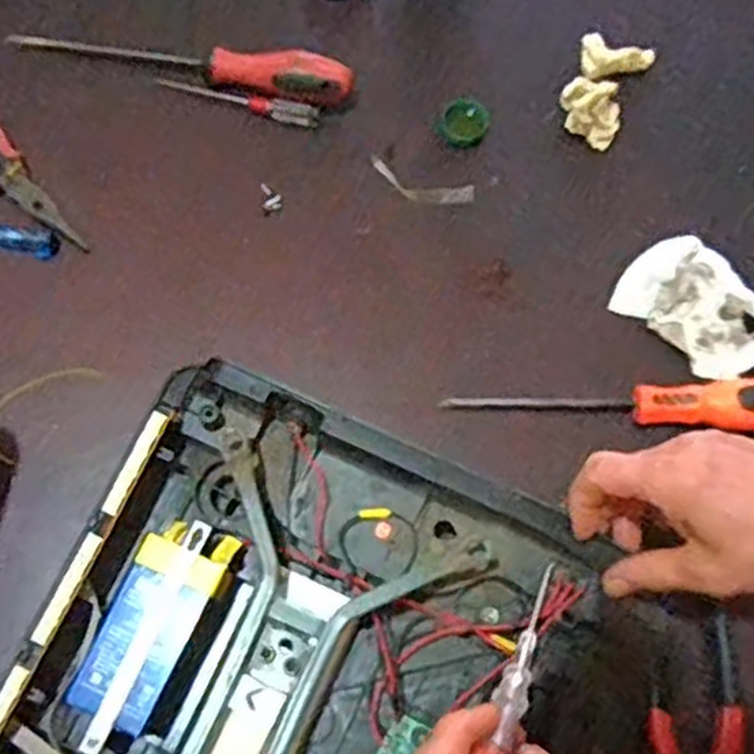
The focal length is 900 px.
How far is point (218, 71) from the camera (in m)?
0.626
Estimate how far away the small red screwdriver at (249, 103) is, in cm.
64.2
